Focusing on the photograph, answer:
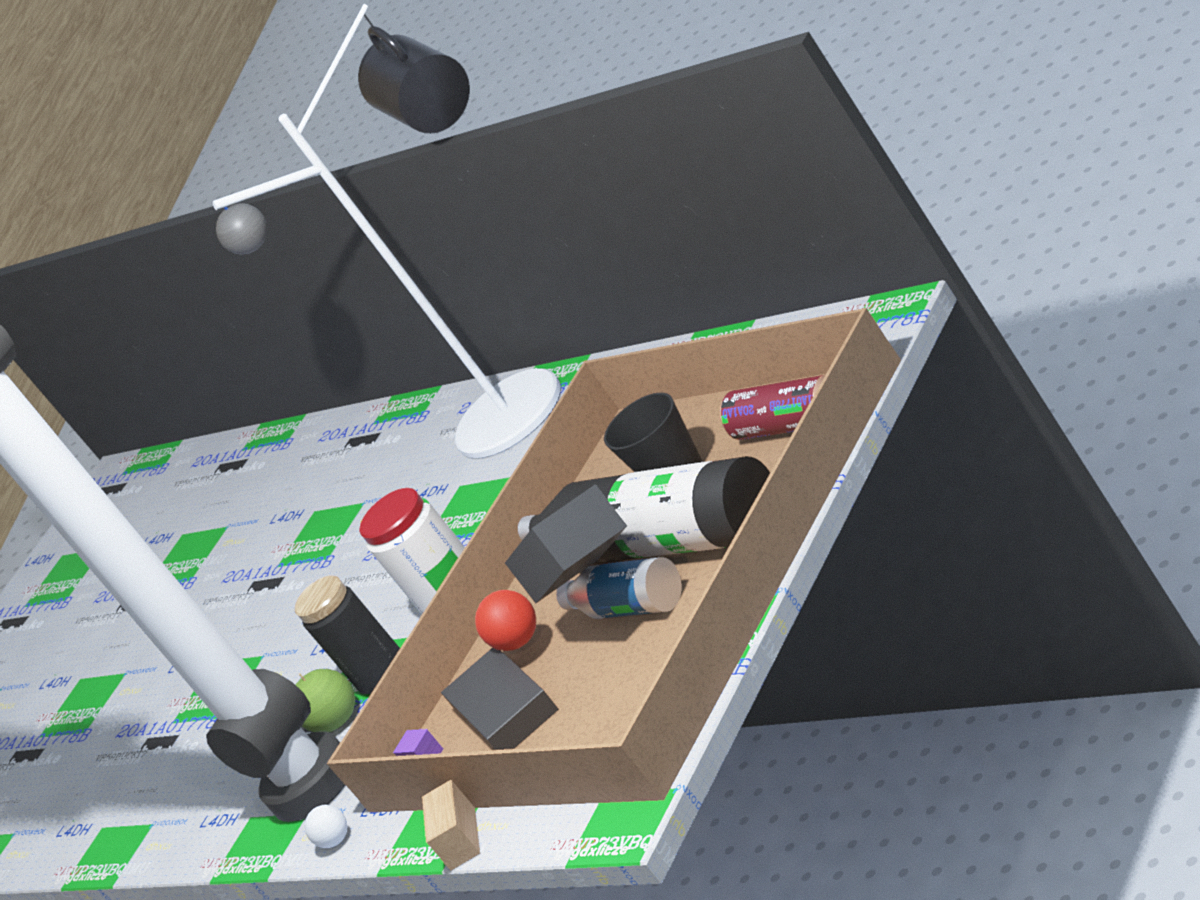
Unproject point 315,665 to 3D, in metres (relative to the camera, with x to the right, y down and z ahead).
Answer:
(-0.319, 0.242, 3.104)

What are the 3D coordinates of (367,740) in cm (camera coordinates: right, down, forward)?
(-23.6, 29.5, 281.0)

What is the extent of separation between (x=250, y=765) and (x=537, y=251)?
2.375 feet

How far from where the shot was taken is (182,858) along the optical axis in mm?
2948

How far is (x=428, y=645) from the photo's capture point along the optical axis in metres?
2.89

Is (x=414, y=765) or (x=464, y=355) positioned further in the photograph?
(x=464, y=355)

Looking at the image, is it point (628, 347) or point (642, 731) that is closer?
point (642, 731)

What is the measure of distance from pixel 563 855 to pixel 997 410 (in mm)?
814

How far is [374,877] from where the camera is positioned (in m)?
2.72

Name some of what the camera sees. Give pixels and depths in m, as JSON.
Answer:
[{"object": "cup", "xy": [651, 435], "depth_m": 2.887}]

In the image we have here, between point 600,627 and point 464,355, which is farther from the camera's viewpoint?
point 464,355

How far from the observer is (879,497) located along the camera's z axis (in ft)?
10.71

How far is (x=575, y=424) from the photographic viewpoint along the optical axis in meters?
3.09

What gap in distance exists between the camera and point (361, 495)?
3.36 m

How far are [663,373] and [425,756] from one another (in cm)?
59.6

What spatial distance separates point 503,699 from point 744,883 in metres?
0.81

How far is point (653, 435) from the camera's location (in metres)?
2.89

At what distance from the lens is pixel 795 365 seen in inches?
116.58
